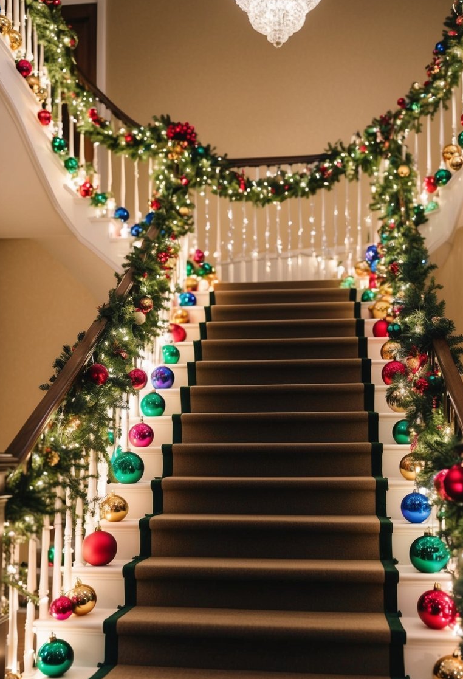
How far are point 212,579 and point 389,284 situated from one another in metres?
2.73

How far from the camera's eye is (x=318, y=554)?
3.40 metres

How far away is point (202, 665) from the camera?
296 centimetres

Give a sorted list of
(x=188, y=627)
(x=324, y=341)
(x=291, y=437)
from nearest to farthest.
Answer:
(x=188, y=627)
(x=291, y=437)
(x=324, y=341)

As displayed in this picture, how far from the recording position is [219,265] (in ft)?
23.9

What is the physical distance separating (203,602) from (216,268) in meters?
4.10

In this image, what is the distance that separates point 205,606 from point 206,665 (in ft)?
0.96

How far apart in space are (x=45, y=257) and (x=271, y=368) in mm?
3281

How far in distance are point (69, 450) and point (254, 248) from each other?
3.90 m

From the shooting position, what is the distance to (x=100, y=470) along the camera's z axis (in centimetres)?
371

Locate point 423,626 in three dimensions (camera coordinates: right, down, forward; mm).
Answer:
(797, 1193, 2964)

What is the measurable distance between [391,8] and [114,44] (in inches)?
129

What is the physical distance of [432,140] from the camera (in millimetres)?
7786

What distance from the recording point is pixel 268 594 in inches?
126

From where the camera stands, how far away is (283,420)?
415cm

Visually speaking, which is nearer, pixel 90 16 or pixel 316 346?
pixel 316 346

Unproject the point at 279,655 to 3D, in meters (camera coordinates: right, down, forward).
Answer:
(0.20, 1.30, 2.92)

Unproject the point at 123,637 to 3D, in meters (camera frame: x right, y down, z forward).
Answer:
(-0.46, 1.27, 3.02)

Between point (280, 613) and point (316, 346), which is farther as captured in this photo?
point (316, 346)

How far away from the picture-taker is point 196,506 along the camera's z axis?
12.3 feet

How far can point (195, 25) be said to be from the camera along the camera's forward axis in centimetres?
857

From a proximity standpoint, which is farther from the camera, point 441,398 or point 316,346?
point 316,346

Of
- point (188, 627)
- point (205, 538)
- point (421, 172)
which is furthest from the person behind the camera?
point (421, 172)
